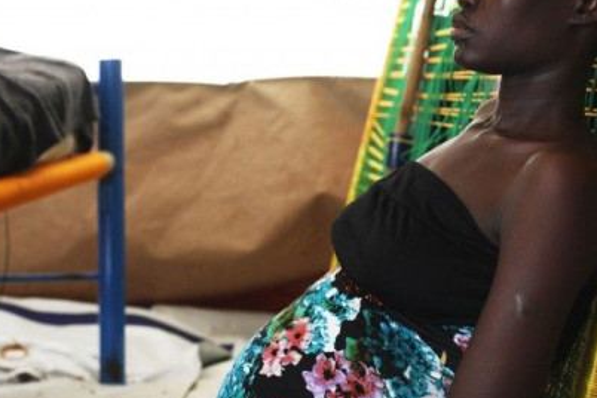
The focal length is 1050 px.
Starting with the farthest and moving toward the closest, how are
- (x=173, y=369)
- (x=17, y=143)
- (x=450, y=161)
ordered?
(x=173, y=369) → (x=17, y=143) → (x=450, y=161)

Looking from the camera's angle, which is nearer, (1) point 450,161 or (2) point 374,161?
(1) point 450,161

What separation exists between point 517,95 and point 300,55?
215cm

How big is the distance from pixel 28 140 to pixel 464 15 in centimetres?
122

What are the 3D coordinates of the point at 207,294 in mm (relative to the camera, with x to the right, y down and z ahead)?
(-299, 314, 3439)

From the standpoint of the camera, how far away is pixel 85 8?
3.30 meters

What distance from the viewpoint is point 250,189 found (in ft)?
11.1

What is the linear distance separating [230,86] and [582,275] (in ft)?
7.90

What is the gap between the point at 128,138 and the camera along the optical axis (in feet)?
11.2

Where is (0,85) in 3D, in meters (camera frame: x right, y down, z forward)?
(-0.59, -0.22, 2.09)

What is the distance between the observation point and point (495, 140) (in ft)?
4.00

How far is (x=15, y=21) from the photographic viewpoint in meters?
3.31

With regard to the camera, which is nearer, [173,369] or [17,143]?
[17,143]

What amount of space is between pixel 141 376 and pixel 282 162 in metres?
0.89

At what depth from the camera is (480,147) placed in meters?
1.22

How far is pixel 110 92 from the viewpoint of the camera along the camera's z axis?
8.98 ft

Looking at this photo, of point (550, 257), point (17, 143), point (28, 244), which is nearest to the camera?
point (550, 257)

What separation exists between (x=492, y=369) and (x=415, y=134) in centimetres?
99

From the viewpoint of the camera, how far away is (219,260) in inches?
134

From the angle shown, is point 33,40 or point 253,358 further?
point 33,40

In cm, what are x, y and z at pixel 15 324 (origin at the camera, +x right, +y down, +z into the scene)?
(-86, 38, 319)

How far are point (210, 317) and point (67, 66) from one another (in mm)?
1119

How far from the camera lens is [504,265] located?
1.06 metres
